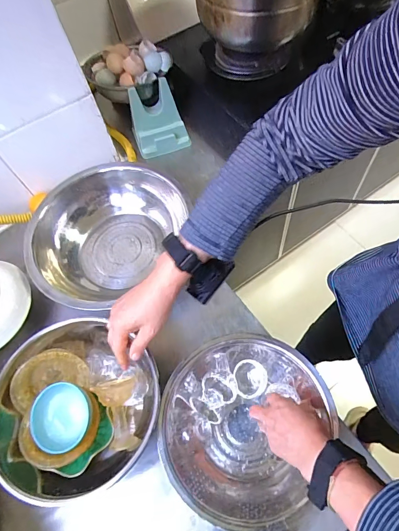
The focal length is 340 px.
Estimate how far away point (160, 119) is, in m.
0.720
